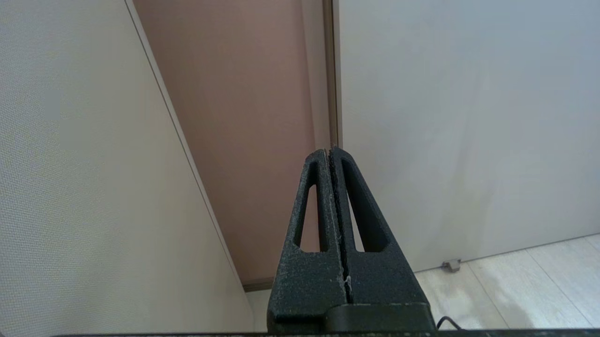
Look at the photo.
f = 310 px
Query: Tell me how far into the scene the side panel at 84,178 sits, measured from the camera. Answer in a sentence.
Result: The side panel at 84,178 lies at roughly 291mm from the camera.
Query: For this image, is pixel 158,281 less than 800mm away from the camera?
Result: yes
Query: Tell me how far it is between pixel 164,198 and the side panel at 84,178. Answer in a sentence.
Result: The side panel at 84,178 lies at a distance from pixel 164,198 of about 163mm.
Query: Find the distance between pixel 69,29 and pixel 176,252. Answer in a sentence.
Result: The segment joining pixel 69,29 and pixel 176,252 has a length of 311mm.
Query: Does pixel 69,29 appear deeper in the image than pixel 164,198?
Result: no
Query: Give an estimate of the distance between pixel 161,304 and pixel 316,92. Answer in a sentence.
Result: As the crow flies, pixel 161,304 to pixel 316,92 is 432mm.
